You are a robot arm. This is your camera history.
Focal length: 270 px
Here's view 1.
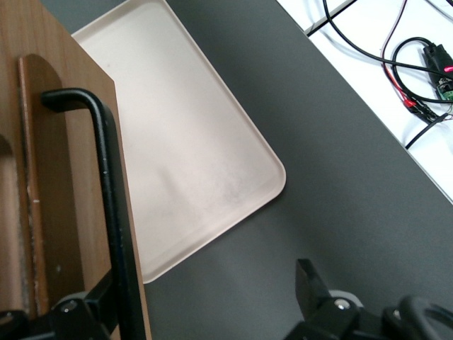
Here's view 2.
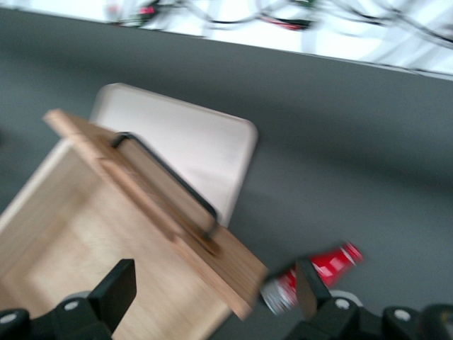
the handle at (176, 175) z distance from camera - 32 cm.
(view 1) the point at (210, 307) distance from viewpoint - 37 cm.
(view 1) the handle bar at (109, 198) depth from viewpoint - 12 cm.
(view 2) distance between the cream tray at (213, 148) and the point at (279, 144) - 14 cm.
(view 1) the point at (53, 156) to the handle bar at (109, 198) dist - 5 cm.
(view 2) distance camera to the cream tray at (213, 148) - 58 cm.
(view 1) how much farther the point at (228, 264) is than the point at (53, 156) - 24 cm.
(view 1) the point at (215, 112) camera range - 41 cm.
